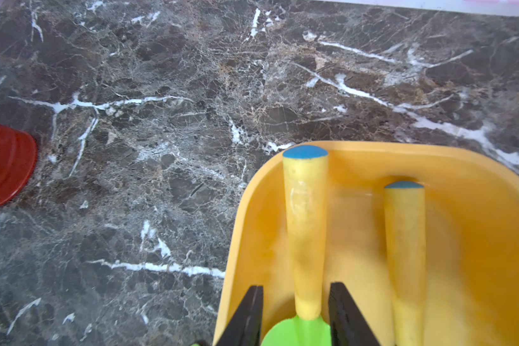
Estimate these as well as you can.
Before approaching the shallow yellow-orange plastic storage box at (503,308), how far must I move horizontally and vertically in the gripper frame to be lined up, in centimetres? 11.9 centimetres to the right; 2.8 centimetres down
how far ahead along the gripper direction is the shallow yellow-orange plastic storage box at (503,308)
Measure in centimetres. 1.4 centimetres
